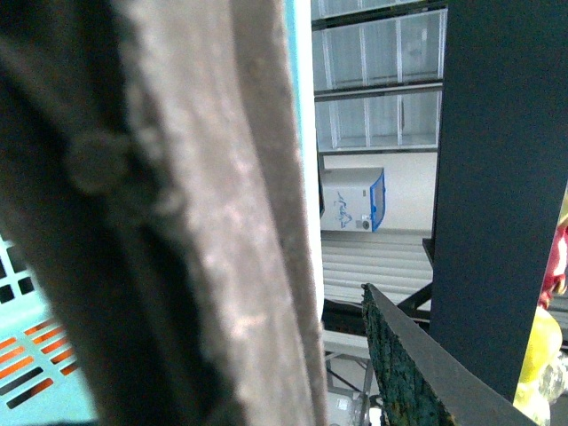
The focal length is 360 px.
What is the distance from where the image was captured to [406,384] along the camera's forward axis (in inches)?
2.93

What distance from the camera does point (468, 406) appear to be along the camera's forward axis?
61 mm

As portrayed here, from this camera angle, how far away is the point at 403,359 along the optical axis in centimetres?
7.5

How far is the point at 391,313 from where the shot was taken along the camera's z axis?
8.6 centimetres

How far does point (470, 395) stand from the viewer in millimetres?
63

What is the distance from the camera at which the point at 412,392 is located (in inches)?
2.83

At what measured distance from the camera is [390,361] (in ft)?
0.269
